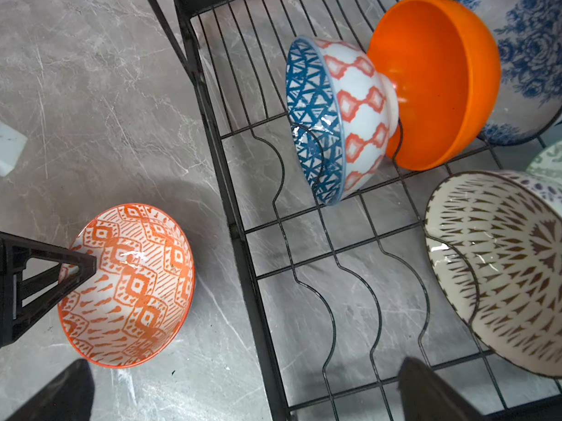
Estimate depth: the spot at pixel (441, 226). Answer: Around 25.2 cm.
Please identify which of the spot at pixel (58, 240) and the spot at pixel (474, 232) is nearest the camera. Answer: The spot at pixel (474, 232).
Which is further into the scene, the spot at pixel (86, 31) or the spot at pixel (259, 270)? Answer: The spot at pixel (86, 31).
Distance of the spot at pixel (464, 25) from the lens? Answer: Around 18.6 cm.
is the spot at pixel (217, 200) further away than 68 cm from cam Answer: No.
